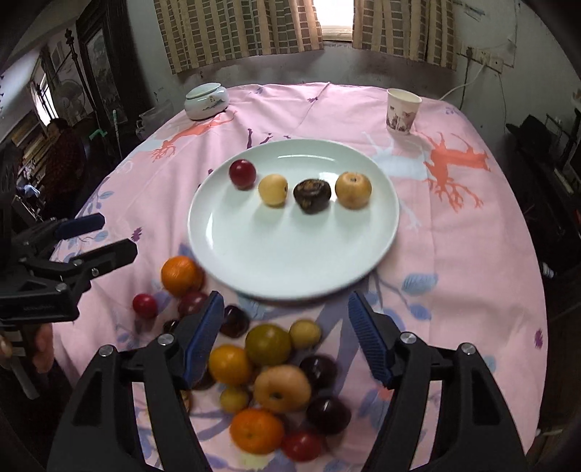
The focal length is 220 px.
### What distance is the dark brown fruit at column 312, row 195 from the camera at? Report lengths in centimetres. Reply in plain English.
Close to 25.8 cm.

### In this image, which is closer: the paper cup at column 402, row 111 or the white oval plate at column 290, row 254? Reply in plain English.
The closer one is the white oval plate.

### For this image, is the camera closer to the lidded ceramic jar at column 206, row 101 or not, when compared with the dark red plum at column 242, row 174?
No.

### So how much further back is the point at column 189, row 150 than the red tomato at column 145, row 305, then? Report lengths in centimetres. Reply in plain English.
The point at column 189, row 150 sits 22.7 cm further back.

### How far does the point at column 147, row 209 lie from the point of view of this shot? Report lengths in centimetres. Reply in plain English.
About 33.3 cm.

### Estimate the real-world distance between the red tomato at column 145, row 305 and the paper cup at column 402, row 111. Report lengths in centimetres. Reply in plain English.
I get 50.1 cm.

### If you stretched a string from the golden fruit at column 352, row 190 straight to the dark red plum at column 242, row 174, how long would it be? Report lengths in centimetres. Reply in plain English.
About 14.7 cm, straight-line.

### Guess how far the golden fruit at column 352, row 190 is from the lens. Report lengths in centimetres. Reply in plain English.
24.8 cm, roughly.

